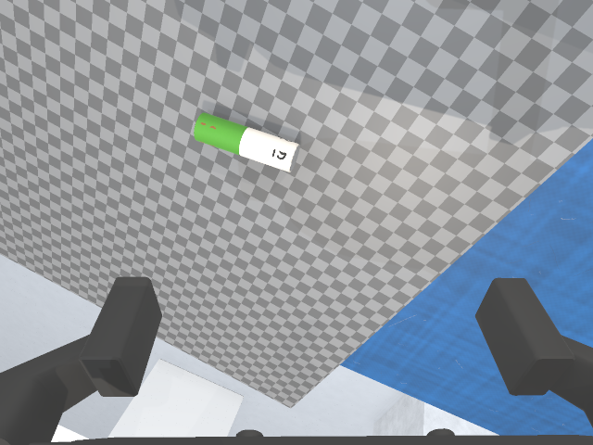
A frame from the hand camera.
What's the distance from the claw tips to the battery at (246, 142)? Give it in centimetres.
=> 9.2 cm
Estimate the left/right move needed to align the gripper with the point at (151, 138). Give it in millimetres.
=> left 87 mm
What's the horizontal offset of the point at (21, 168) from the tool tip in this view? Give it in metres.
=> left 0.192 m
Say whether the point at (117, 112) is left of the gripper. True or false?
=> true
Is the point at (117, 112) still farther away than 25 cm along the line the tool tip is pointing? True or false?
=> false
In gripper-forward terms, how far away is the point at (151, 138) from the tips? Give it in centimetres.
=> 11.8 cm
